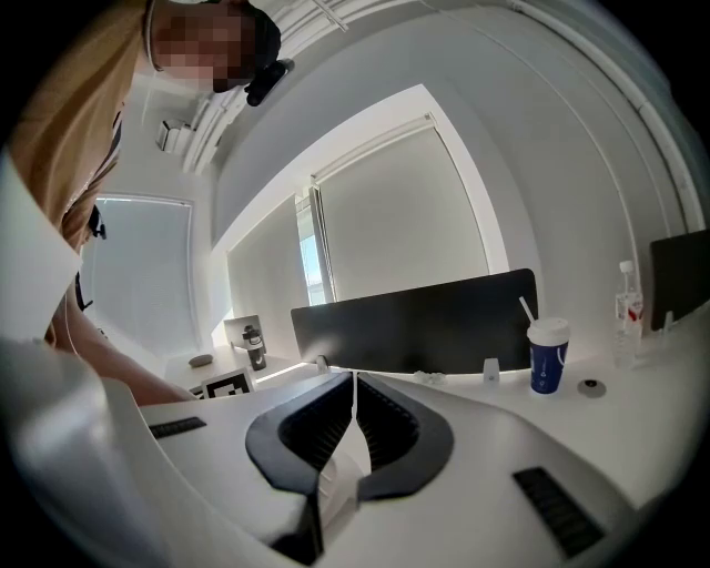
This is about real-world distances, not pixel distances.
<question>Please compute the straight-line distance between pixel (x=347, y=261) and pixel (x=279, y=368).</question>
<answer>61.0 centimetres</answer>
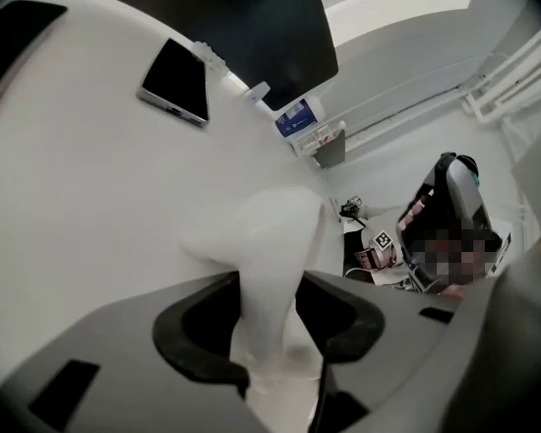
<question>Please compute the straight-line distance between pixel (x=258, y=87) and pixel (x=333, y=222).</question>
<answer>66.2 centimetres</answer>
